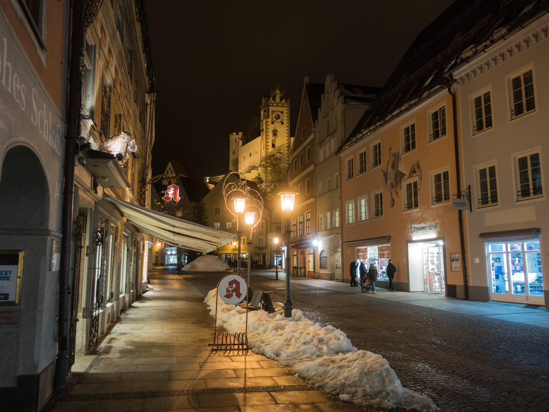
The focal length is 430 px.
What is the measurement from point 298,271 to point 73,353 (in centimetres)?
3609

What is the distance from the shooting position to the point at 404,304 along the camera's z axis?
17.3 metres

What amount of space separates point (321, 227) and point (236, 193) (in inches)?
815

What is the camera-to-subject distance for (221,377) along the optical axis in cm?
650

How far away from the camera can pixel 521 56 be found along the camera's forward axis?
16.5 metres

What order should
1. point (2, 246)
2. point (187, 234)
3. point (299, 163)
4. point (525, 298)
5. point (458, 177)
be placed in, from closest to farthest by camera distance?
point (2, 246), point (187, 234), point (525, 298), point (458, 177), point (299, 163)

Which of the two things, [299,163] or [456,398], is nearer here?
[456,398]

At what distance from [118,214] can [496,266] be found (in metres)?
14.7

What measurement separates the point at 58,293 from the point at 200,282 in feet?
90.2

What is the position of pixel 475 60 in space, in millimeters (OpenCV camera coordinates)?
(8490, -6171, 18537)

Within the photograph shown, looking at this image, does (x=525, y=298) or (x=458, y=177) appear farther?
(x=458, y=177)

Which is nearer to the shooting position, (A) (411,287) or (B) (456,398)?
(B) (456,398)

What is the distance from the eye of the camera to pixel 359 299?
19.5 m

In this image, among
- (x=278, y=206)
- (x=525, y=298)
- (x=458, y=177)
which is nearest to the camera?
(x=525, y=298)

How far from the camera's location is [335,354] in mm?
7145

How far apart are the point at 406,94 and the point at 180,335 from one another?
20.6 metres

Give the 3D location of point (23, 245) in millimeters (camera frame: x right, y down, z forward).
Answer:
(-3055, 484, 5199)

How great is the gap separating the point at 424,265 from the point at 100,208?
18.7 m

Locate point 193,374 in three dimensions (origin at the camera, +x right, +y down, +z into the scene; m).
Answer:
(-1.23, 2.58, 6.60)

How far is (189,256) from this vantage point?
65.0 metres

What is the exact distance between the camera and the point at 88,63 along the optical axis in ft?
27.2

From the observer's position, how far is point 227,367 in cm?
710

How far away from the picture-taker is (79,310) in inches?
324
